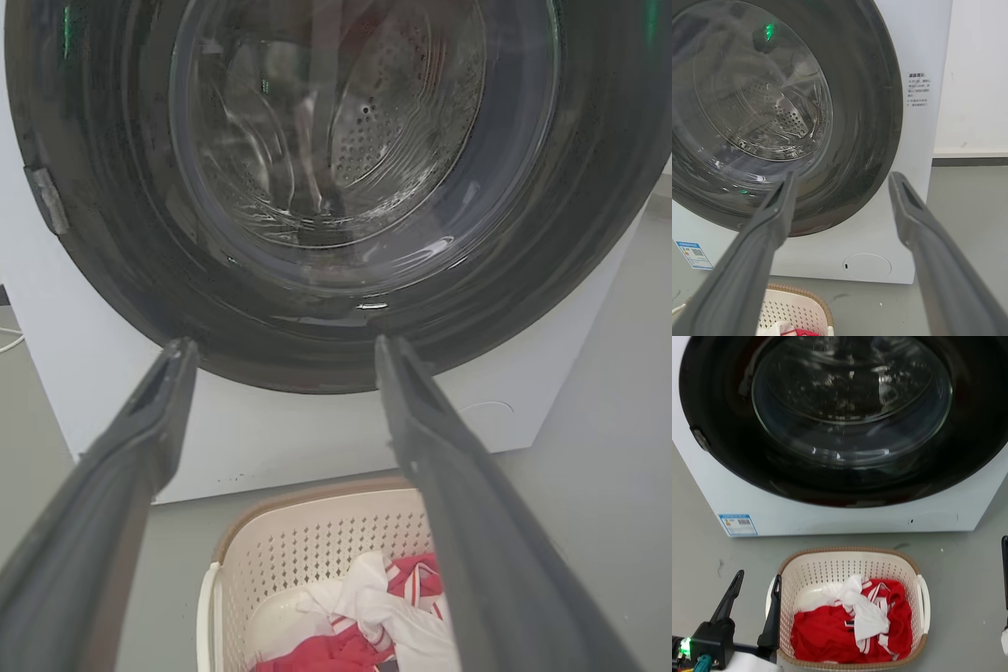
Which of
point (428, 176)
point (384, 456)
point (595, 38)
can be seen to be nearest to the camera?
point (595, 38)

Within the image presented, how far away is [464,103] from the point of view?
0.416 metres

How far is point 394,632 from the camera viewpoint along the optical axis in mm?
457

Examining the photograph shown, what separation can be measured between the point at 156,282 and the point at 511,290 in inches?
13.34

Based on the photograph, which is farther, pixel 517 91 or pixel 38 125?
pixel 517 91

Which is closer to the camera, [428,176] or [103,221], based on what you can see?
[103,221]

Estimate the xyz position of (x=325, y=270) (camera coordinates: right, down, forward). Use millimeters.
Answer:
(-10, -67, 461)

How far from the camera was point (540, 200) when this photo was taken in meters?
0.426

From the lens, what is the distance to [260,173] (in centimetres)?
41.2

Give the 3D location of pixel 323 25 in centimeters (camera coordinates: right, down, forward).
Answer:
(-0.9, -24.7, 35.3)

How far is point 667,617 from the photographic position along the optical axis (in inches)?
21.39

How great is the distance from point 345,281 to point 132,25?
0.276m

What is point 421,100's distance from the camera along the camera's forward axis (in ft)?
1.354

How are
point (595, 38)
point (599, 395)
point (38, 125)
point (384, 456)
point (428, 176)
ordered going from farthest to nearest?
point (599, 395), point (384, 456), point (428, 176), point (595, 38), point (38, 125)

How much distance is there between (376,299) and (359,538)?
0.277 metres

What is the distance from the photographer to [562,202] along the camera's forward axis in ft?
1.394

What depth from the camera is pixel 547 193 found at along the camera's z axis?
422mm

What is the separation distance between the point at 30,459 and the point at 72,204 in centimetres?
53.2

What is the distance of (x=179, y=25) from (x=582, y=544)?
2.347ft

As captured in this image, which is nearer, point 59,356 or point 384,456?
point 59,356

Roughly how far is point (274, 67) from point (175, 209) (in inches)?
5.60

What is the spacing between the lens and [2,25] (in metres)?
0.264

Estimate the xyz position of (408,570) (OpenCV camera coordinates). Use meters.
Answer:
(0.082, 0.267, 0.536)
